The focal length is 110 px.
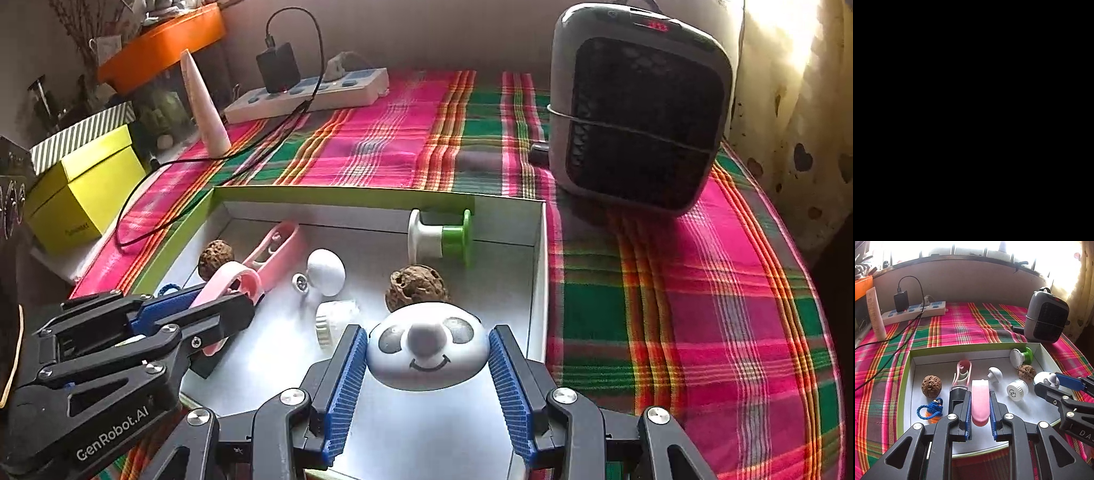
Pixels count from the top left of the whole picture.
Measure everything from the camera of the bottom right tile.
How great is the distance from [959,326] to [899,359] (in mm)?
165

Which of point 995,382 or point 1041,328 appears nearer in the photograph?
point 995,382

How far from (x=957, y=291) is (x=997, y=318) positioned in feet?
0.75

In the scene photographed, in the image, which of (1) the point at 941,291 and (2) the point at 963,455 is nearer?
(2) the point at 963,455

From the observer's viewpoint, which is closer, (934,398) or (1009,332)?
(934,398)

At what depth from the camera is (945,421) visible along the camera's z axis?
0.07 metres

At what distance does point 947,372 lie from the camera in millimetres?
174

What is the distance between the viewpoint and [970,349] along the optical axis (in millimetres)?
179

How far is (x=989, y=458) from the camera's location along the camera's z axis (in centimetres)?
9.4

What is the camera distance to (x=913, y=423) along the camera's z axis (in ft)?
0.37

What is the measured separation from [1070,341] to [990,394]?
0.43 m

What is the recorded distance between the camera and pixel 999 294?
46.1cm

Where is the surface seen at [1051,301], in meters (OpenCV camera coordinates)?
(0.165, -0.132, 0.181)

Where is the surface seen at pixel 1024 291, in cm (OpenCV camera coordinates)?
(25.0, -36.3, 46.4)

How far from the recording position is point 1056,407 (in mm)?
140

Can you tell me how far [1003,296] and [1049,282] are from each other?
1.088 ft

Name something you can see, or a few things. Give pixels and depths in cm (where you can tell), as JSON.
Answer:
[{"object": "brown walnut", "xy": [932, 386], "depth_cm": 13.0}, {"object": "pink-and-white clip", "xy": [962, 372], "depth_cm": 16.0}, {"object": "white-and-green spool", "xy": [1022, 355], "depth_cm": 17.6}, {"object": "patterned curtain", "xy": [1090, 286]}, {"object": "white ribbed cap", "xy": [1016, 391], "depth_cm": 13.5}, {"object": "upright white tube", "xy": [876, 314]}]

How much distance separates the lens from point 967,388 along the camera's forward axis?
0.447ft
